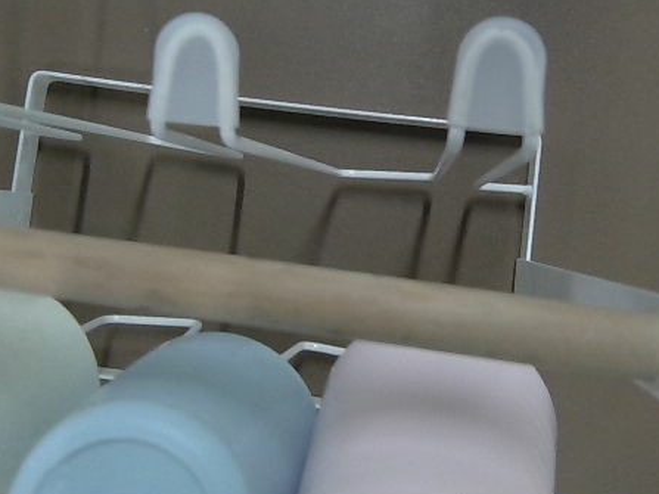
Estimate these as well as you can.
Q1. distance from camera to the pink cup at (423,460)? Report lengths in millimetres.
A1. 161

Q2. What's the distance to the spot at pixel (649,376) from the camera position? Report lengths in millimetres.
A2. 130

Q3. How much farther away does the spot at pixel (96,136) sit than the spot at pixel (260,366)? Report lengths in millimetres.
A3. 111

Q4. Range to the spot at pixel (614,410)? Report lengths in millimetres.
A4. 302

Q5. For this image, determine the depth of the spot at pixel (431,418). Report lengths in millimetres.
A5. 171

